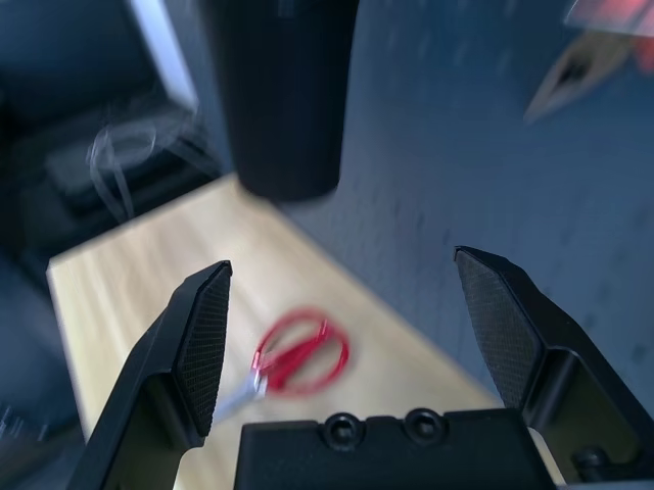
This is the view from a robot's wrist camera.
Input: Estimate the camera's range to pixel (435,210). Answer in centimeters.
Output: 29.9 cm or so.
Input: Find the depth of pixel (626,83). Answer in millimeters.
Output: It's roughly 159 mm from the lens.
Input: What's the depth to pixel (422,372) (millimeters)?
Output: The camera is 354 mm from pixel (422,372).
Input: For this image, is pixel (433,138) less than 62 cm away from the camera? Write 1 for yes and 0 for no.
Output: 1
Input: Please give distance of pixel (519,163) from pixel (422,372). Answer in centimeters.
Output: Best guess: 20.8 cm.
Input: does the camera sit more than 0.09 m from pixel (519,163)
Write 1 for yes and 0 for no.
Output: 1
